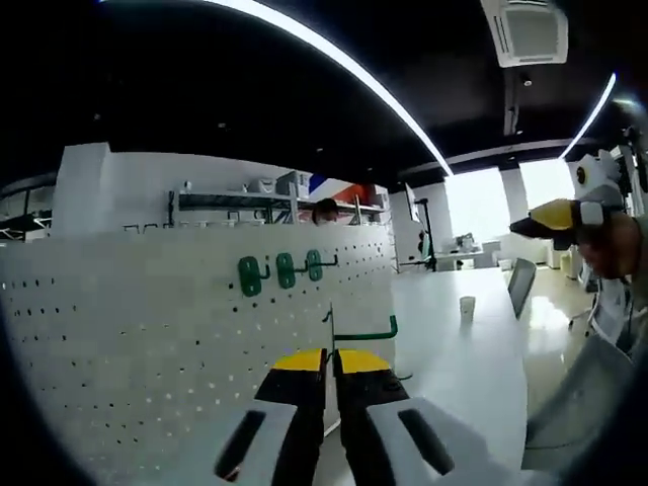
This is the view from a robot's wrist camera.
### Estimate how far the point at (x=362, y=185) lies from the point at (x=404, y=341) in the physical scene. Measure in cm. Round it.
502 cm

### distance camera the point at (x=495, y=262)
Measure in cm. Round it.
268 cm

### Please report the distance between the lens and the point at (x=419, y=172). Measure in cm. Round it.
500 cm

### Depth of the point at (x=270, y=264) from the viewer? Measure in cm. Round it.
25 cm

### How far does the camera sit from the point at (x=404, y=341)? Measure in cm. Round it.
63 cm

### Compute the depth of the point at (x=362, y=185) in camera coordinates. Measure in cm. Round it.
525 cm

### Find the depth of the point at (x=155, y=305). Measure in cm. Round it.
14 cm

